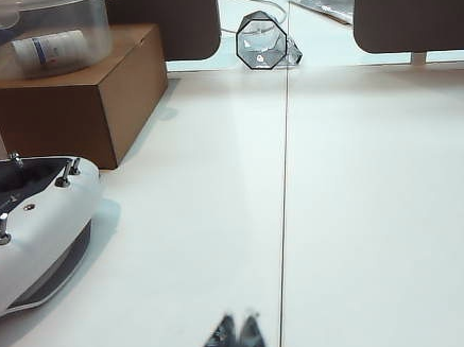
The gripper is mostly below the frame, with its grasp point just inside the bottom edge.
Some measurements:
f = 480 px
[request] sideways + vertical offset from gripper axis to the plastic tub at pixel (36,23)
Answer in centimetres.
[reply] 22.8 centimetres to the left, 4.3 centimetres down
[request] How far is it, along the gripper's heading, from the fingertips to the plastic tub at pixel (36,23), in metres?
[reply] 0.382 metres
